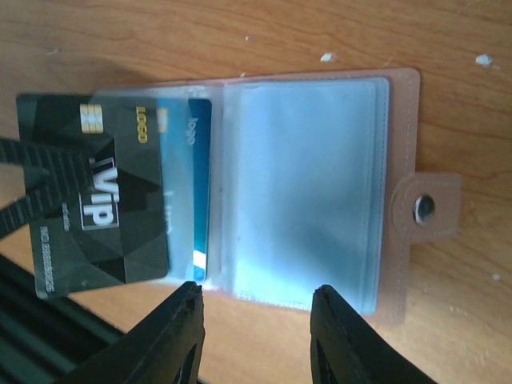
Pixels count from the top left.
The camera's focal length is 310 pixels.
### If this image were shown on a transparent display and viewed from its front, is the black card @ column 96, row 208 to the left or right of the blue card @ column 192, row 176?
left

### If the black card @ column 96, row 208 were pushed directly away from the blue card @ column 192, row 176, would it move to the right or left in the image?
left

